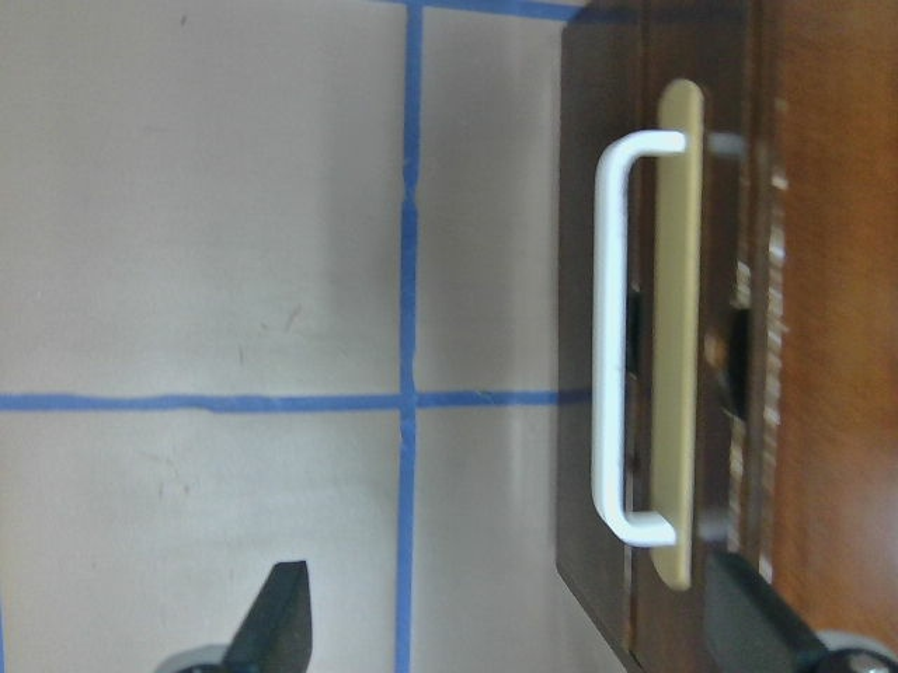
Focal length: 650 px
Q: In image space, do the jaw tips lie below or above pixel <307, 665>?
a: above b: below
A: a
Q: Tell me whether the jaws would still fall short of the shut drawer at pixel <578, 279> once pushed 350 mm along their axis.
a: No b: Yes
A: a
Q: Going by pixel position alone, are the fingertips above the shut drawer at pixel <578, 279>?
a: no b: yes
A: a
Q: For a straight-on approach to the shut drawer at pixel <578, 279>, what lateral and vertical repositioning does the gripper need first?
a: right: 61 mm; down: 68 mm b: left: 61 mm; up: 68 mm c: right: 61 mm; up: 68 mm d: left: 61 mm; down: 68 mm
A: c
